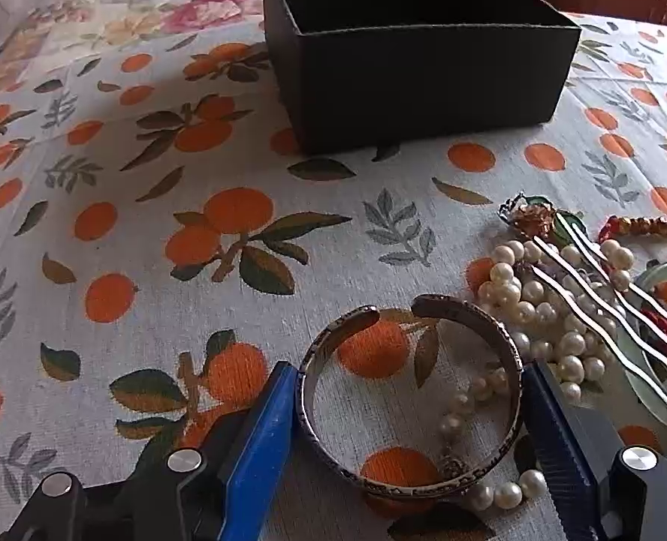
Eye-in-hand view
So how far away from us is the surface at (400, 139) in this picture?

About 0.194 m from the camera.

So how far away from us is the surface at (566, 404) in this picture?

About 0.086 m from the camera.

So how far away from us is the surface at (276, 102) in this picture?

About 0.218 m from the camera.

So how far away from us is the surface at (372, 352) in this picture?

About 0.138 m from the camera.

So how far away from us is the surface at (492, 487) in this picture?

About 0.111 m from the camera.

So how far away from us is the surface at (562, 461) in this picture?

About 0.078 m from the camera.

